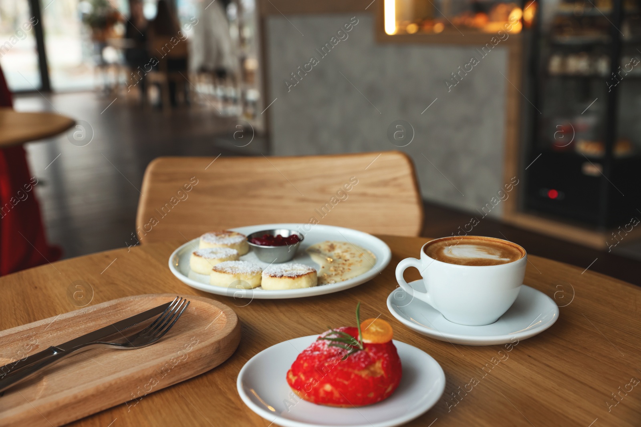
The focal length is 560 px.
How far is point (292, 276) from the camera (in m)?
0.732
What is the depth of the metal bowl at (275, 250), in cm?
83.3
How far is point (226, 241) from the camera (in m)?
0.879
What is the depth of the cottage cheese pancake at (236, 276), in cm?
74.7
